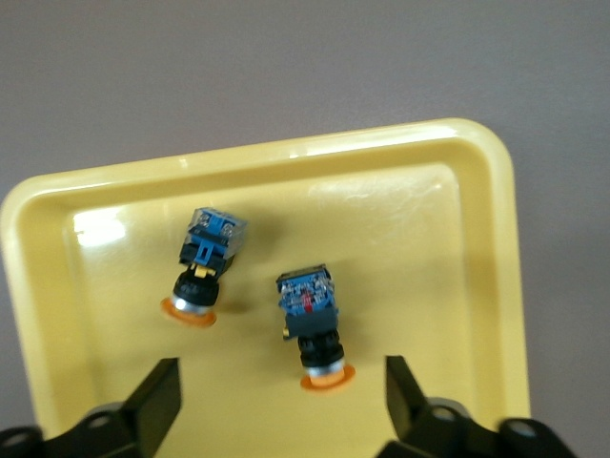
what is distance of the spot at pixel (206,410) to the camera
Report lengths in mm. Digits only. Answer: 278
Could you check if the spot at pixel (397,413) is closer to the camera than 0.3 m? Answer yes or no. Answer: Yes.
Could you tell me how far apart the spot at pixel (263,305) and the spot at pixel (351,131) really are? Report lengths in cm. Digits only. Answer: 13.6
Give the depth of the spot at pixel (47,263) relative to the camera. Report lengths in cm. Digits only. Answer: 26.0
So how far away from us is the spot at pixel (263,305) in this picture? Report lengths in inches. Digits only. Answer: 10.5
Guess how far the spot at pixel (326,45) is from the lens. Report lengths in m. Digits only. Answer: 0.245
